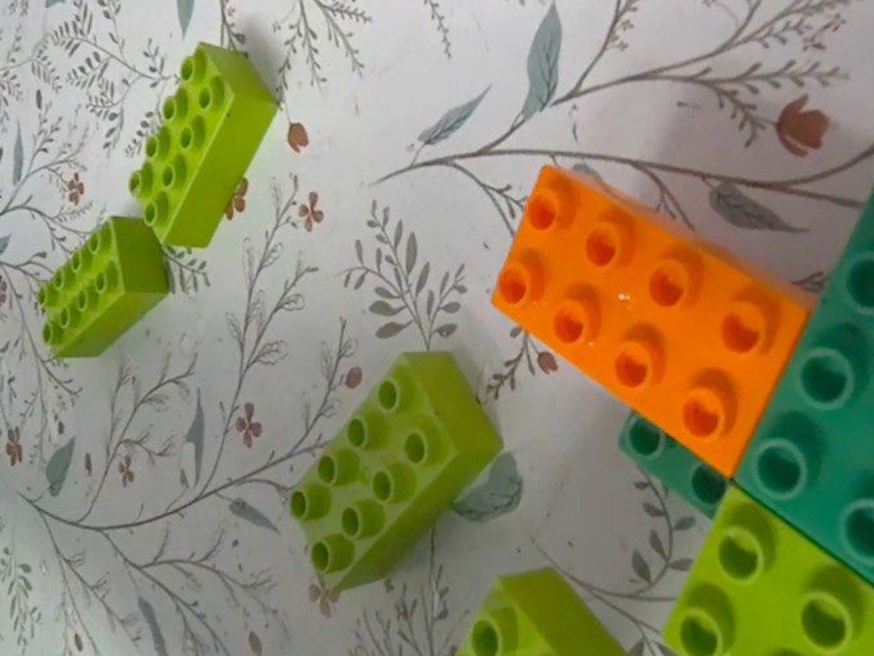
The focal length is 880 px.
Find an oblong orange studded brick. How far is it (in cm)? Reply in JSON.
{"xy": [676, 326], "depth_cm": 16.6}
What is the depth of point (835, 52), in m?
0.187
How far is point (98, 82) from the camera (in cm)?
40.2
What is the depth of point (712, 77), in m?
0.205
